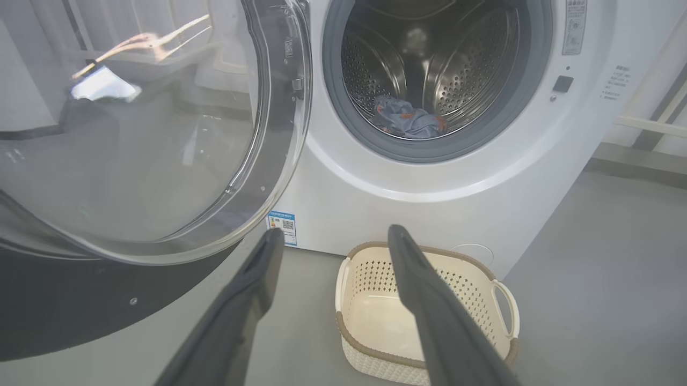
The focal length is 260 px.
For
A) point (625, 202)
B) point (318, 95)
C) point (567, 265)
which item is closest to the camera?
point (318, 95)

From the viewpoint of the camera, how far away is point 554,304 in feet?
1.833

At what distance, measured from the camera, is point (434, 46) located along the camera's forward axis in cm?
63.3

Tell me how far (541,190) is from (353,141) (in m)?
0.327

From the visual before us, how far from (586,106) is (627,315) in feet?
1.736

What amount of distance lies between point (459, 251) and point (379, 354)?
294 millimetres

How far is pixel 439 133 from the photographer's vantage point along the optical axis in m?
0.503

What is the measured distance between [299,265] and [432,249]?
0.301 metres

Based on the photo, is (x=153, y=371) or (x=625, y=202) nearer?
(x=153, y=371)

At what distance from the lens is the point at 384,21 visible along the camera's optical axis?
0.598 metres

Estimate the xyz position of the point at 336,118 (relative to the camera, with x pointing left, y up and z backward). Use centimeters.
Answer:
(0.8, 11.5, -43.4)

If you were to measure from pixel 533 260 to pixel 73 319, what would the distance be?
0.845 m

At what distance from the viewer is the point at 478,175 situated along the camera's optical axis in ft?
1.480

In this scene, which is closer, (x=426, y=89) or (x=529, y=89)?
(x=529, y=89)

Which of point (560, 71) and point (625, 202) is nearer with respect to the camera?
point (560, 71)

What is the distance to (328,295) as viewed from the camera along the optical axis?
1.814 feet

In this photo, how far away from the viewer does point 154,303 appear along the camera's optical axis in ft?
0.833

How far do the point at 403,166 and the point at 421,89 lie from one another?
1.075 ft

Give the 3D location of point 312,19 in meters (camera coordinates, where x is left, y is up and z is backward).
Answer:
(0.040, 0.233, -0.354)

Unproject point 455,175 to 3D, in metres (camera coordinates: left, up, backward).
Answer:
(-0.200, 0.022, -0.460)

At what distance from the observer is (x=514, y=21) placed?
1.152 feet

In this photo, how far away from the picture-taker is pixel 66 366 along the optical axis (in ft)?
1.336

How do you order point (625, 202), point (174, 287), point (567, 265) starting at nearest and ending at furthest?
point (174, 287) < point (567, 265) < point (625, 202)
